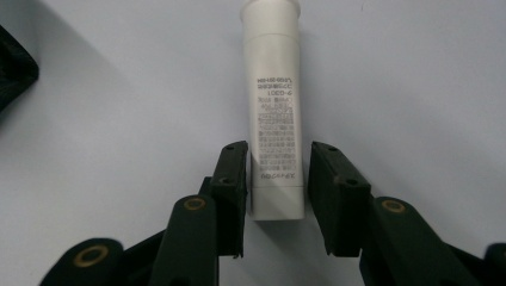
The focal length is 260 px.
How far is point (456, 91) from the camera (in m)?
0.124
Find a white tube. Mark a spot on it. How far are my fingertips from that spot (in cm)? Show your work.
Where the fingertips would meet: pixel (273, 157), depth: about 11.2 cm
White tube: pixel (272, 100), depth: about 8.5 cm
Ahead = object depth - fingertip depth = 8.5 - 11.2 = -2.7 cm
Right of the fingertips: about -0.2 cm
Down from the fingertips: about -2.0 cm
Distance = sqrt(ahead^2 + right^2 + down^2) = sqrt((-2.7)^2 + (-0.2)^2 + (-2.0)^2) = 3.4 cm
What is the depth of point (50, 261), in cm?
11.1
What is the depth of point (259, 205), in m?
0.081
